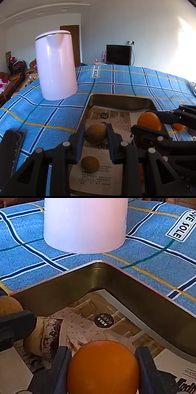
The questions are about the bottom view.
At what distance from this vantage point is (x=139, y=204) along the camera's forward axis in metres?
0.442

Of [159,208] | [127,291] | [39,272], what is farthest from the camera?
[159,208]

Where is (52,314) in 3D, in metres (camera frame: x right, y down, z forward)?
(-0.045, 0.019, 0.226)

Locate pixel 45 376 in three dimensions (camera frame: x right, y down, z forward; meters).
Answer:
(-0.021, 0.033, 0.089)

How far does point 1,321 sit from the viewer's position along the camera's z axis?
4.75 inches

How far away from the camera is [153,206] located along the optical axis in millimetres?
420

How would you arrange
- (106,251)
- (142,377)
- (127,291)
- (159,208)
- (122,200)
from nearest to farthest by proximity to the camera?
1. (142,377)
2. (127,291)
3. (122,200)
4. (106,251)
5. (159,208)

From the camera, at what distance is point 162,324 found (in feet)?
0.653

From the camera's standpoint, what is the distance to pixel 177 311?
0.178 m

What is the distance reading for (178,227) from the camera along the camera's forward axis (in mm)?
367

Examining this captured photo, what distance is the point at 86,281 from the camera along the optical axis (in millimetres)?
234

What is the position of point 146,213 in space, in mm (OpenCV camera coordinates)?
(94, -161, 418)

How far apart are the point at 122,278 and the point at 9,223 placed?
0.851 feet

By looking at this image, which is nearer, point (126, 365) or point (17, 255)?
point (126, 365)

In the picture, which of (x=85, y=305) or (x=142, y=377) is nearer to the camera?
(x=142, y=377)

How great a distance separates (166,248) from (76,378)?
30.2 cm

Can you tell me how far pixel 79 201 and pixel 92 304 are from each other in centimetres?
15.2

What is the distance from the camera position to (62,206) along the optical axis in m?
0.307

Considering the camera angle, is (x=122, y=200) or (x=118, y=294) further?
(x=122, y=200)

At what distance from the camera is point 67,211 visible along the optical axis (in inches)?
12.11

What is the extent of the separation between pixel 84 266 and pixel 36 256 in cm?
13.2

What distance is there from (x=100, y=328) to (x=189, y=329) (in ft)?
0.270

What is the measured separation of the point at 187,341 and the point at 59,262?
200 millimetres
